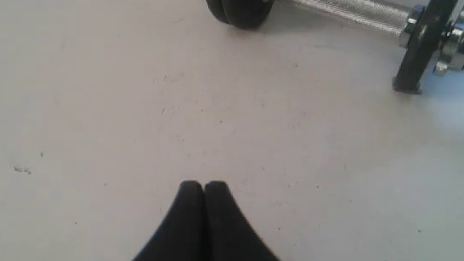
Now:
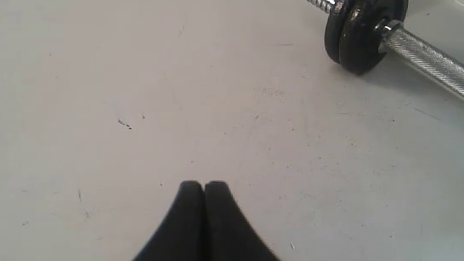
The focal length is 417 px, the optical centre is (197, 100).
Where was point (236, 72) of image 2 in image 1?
[132, 68]
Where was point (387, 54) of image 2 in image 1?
[275, 0]
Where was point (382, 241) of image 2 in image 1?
[312, 194]
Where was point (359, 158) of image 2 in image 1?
[272, 116]
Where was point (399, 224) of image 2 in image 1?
[324, 170]
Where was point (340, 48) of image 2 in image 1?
[225, 10]
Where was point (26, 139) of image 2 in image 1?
out of view
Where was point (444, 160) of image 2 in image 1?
[352, 88]
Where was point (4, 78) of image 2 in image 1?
out of view
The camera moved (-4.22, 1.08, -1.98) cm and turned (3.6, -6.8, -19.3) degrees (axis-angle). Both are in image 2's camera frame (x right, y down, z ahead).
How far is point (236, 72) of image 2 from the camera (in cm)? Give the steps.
Match in image 1: (132, 68)
Lens distortion: small
With the camera's turn undone = (132, 68) rotated by (-3.6, 6.8, 19.3) degrees = (191, 83)
Disparity in x = 191 - 236 = -45 px
Pixels from centre = 191 - 197 = -6 px
Depth = (focal length · move right - pixels from centre · move ahead) / disparity = (417 · (-4.22) - (-6) · (-1.98)) / (-45) = (-1759.74 - 11.88) / (-45) = -1771.62 / (-45) = 39.4 cm
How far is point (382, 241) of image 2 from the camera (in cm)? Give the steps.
Match in image 1: (312, 194)
Lens distortion: small
With the camera's turn undone = (312, 194) rotated by (-3.6, 6.8, 19.3) degrees = (324, 269)
Disparity in x = 324 - 382 = -58 px
Pixels from centre = 324 - 197 = 127 px
Depth = (focal length · move right - pixels from centre · move ahead) / disparity = (417 · (-4.22) - 127 · (-1.98)) / (-58) = (-1759.74 - (-251.46)) / (-58) = -1508.28 / (-58) = 26.0 cm
